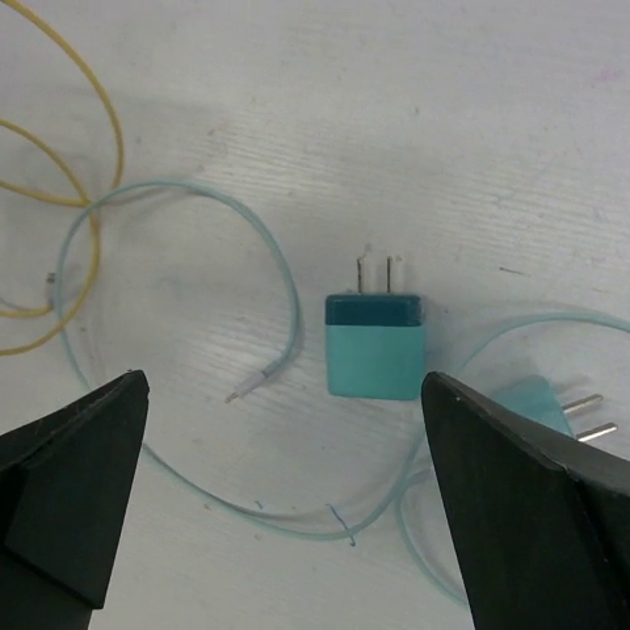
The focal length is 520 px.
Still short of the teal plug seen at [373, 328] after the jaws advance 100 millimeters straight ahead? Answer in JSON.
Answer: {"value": false}
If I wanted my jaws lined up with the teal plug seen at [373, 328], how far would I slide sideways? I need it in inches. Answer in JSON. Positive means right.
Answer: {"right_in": 1.4}
